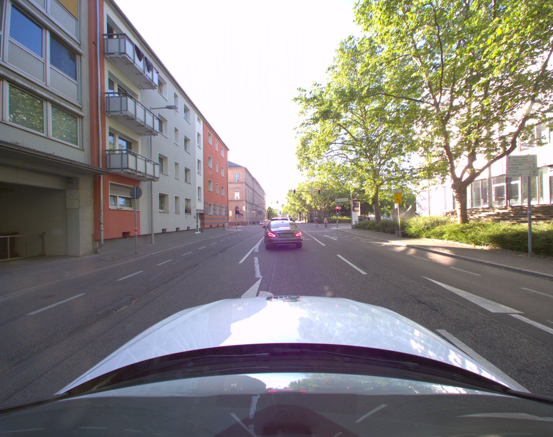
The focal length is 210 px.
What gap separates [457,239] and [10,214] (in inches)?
827

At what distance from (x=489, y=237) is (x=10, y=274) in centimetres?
1717

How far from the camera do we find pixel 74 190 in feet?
29.1

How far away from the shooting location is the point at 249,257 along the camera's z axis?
826cm

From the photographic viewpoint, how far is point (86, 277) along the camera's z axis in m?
6.17

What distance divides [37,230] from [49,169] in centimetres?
338

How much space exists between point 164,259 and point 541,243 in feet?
45.6

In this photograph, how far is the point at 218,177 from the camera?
27435 millimetres

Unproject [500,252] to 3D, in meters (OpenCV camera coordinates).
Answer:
(8.60, 1.34, 8.09)

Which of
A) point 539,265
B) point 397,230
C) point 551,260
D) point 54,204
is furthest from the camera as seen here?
point 397,230

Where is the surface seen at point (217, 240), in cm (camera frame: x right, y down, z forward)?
(-481, 176, 1579)

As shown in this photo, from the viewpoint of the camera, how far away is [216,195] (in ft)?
86.3

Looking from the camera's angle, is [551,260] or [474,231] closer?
[551,260]

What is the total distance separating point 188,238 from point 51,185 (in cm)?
946

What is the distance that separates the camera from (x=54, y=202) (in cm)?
908

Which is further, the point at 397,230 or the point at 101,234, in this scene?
the point at 397,230

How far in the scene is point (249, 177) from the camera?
55.4 meters

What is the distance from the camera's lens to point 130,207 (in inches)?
474

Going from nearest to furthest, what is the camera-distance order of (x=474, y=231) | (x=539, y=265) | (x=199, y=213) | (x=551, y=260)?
(x=539, y=265) < (x=551, y=260) < (x=474, y=231) < (x=199, y=213)

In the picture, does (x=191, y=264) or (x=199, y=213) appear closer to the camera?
(x=191, y=264)

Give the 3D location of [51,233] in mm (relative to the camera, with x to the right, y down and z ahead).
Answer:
(-10055, 692, 9081)

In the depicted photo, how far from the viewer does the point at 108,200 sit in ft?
33.1

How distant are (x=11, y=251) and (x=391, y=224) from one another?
21834 millimetres
